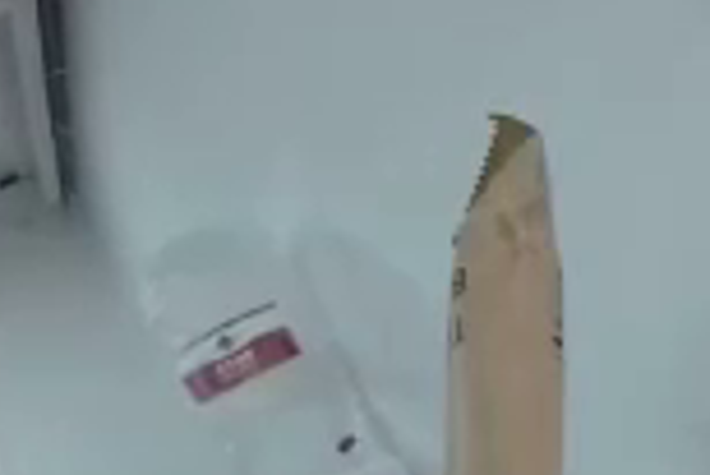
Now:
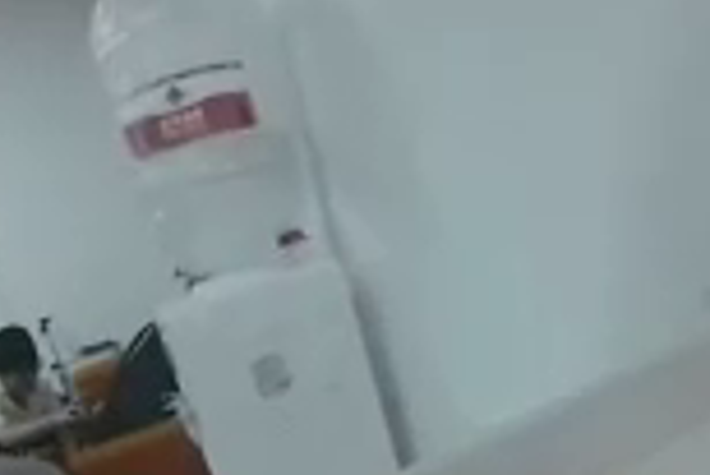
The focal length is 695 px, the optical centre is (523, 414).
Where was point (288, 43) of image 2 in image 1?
[307, 277]
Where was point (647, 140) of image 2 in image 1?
[652, 311]
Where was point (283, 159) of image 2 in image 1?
[325, 377]
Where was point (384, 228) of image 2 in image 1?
[432, 421]
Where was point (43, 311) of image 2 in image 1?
out of view
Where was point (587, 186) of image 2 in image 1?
[611, 356]
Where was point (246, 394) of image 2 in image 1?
out of view
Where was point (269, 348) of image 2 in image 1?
out of view
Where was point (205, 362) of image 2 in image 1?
out of view
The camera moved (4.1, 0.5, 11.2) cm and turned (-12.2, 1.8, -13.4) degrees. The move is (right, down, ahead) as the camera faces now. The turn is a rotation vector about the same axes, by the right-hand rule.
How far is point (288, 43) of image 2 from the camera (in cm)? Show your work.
In image 1: (307, 277)
Lens distortion: too large to triangulate
Estimated depth: about 95.8 cm
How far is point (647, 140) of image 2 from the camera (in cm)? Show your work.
In image 1: (652, 311)
Lens distortion: too large to triangulate
Estimated depth: about 48.1 cm
